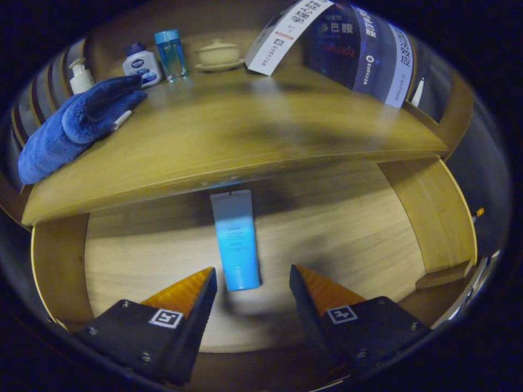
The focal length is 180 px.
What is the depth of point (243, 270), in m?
0.148
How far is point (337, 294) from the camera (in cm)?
8.7
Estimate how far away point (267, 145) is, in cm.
9.6
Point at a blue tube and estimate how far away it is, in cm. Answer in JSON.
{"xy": [242, 276], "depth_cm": 14.6}
